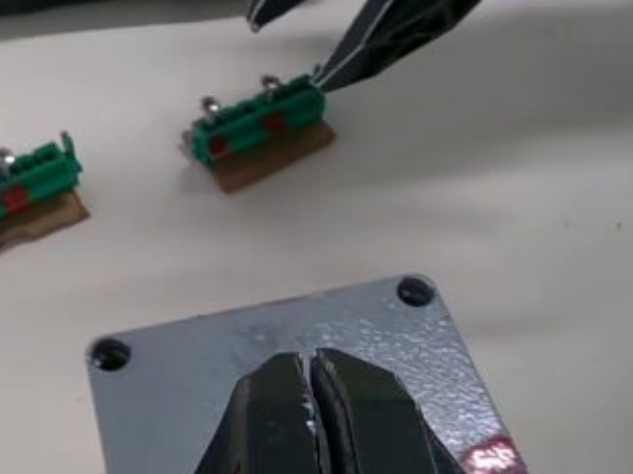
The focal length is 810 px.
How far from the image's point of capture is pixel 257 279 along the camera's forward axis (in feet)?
0.77

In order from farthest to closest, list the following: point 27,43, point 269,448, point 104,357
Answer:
1. point 27,43
2. point 104,357
3. point 269,448

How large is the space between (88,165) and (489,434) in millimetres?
165

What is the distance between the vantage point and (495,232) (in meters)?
0.25

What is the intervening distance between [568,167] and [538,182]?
1.3cm

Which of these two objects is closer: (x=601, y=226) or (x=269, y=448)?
(x=269, y=448)

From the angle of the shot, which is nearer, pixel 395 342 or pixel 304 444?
pixel 304 444

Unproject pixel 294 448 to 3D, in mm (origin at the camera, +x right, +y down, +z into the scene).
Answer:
(-2, 19, 70)

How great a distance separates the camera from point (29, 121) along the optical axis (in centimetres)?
26.7

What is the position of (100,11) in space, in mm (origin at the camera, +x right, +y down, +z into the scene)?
(-83, -86, 307)

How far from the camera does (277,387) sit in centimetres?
7.9

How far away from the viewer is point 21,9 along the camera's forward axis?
29.8 cm

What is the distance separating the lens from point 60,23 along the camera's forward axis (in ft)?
0.98

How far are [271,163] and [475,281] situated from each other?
0.07 meters

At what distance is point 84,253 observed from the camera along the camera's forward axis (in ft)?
0.77

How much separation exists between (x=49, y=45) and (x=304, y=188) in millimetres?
114

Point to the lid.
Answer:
(434, 397)

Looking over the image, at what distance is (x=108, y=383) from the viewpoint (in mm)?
143
